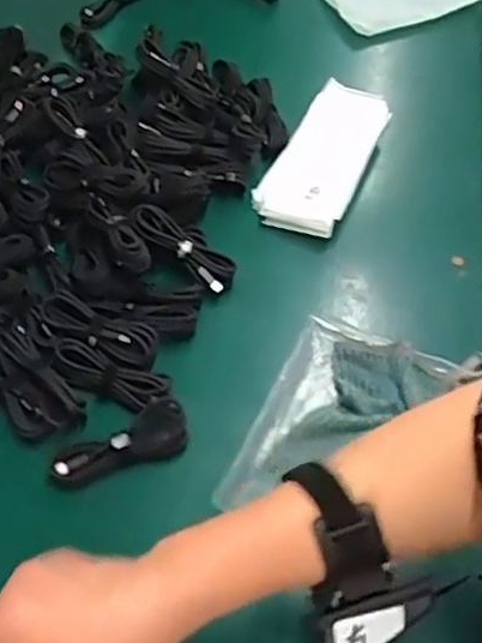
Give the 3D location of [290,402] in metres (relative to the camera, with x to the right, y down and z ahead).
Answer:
(0.041, 0.068, 0.616)

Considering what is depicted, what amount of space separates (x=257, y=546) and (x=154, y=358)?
0.264m

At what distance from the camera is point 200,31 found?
3.239 ft

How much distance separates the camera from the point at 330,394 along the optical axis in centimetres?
61.5

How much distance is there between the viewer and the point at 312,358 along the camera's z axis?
2.063 ft

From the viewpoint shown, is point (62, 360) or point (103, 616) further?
point (62, 360)

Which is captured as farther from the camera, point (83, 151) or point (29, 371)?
point (83, 151)

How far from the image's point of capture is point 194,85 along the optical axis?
29.93 inches

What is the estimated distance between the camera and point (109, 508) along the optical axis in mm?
567

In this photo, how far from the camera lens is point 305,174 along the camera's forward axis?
28.38 inches

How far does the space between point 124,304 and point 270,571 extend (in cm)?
32.2

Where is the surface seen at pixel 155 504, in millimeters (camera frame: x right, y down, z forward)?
(-68, 142, 568)

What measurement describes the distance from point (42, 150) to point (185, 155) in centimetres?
14.8

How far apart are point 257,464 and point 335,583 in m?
0.172

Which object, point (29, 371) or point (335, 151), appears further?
point (335, 151)

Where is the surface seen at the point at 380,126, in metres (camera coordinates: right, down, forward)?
(0.159, -0.222, 0.802)

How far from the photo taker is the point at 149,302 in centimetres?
64.0

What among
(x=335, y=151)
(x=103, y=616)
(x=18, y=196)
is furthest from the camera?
(x=335, y=151)

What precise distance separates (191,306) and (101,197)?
0.140 meters

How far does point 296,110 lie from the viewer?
984mm

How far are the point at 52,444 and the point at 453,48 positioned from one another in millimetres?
659

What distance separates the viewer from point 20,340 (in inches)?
24.22

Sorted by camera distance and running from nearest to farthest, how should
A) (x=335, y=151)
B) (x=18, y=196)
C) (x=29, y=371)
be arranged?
(x=29, y=371) → (x=18, y=196) → (x=335, y=151)
